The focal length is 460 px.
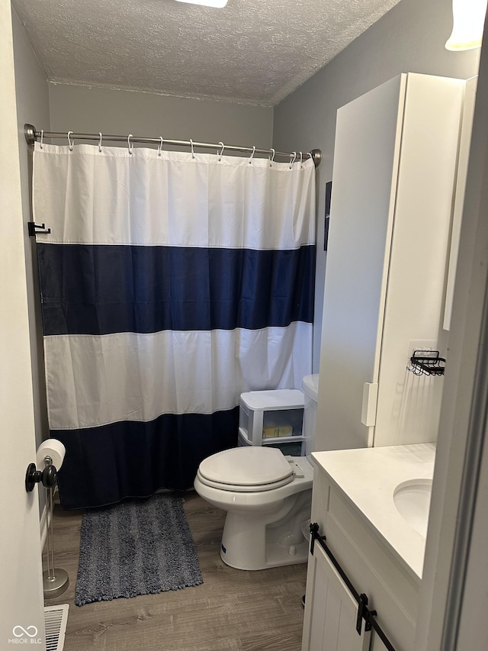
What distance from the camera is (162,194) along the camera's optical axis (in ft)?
7.61

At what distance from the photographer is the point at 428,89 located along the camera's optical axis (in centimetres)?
134

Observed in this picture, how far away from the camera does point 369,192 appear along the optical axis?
4.84 ft

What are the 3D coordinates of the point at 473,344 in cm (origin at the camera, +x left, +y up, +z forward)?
(-23, -2, 46)

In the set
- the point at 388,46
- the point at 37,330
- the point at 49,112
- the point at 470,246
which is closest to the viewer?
the point at 470,246

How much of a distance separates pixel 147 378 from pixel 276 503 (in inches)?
36.5

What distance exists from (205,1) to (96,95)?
123cm

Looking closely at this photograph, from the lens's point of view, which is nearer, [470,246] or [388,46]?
[470,246]

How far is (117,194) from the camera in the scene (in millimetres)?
2248

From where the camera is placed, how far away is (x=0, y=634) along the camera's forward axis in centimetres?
82

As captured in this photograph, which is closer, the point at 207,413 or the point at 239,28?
the point at 239,28

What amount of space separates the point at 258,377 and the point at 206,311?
1.66 ft

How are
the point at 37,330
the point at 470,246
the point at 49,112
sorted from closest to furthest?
the point at 470,246 → the point at 37,330 → the point at 49,112

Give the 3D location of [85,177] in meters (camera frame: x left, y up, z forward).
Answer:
(0.75, 0.70, 2.19)

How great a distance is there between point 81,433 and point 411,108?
6.70 feet

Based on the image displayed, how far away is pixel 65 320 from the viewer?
226cm

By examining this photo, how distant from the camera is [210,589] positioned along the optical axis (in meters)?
1.99

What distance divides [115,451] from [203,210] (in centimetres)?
135

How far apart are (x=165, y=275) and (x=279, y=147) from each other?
4.06ft

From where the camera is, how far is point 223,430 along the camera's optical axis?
267cm

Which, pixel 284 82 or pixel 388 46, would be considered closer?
pixel 388 46

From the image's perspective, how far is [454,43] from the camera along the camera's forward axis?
126cm

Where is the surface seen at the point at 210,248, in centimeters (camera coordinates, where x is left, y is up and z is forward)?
(18, 41, 245)
